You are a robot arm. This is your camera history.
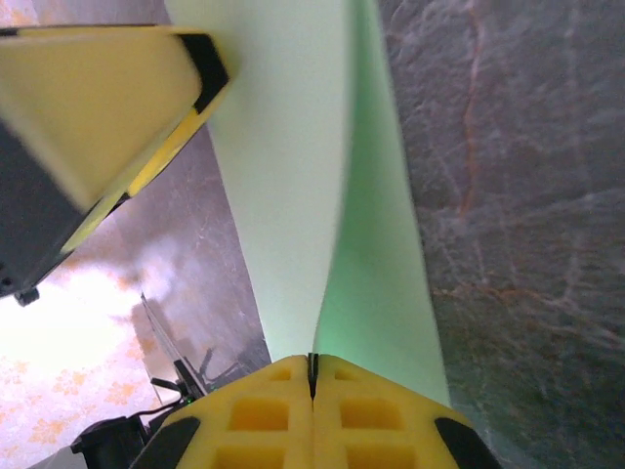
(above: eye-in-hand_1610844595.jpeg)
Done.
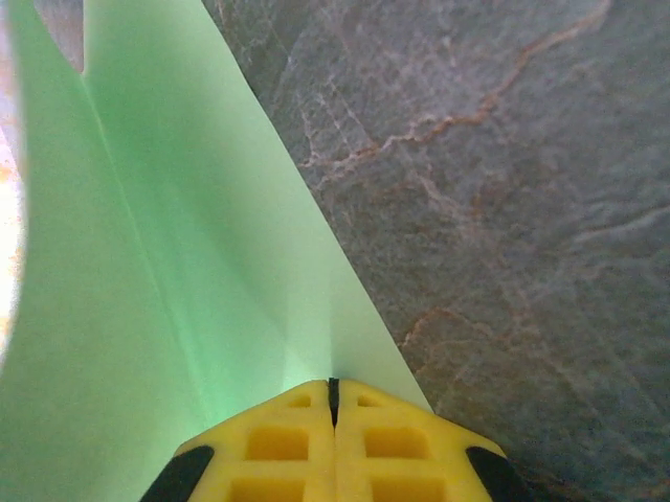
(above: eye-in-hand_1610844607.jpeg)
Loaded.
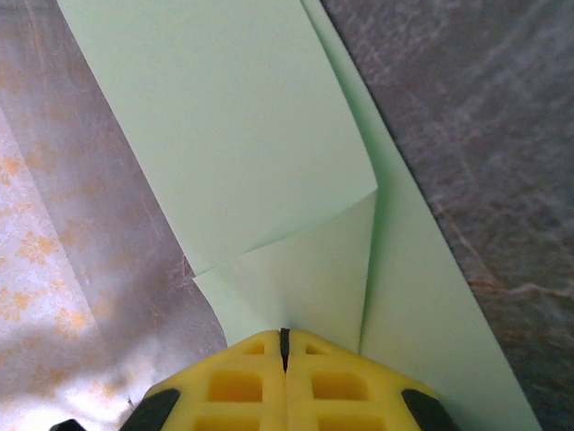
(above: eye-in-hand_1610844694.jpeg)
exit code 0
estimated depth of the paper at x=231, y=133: 8.1 centimetres.
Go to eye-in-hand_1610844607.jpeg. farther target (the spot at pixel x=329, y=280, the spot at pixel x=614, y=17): The spot at pixel x=329, y=280.
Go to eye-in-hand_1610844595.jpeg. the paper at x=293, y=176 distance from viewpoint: 11.0 centimetres.
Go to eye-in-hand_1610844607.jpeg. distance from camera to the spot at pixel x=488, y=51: 4.7 centimetres.
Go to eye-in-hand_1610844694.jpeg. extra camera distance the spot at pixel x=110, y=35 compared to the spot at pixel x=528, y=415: 6.5 centimetres.
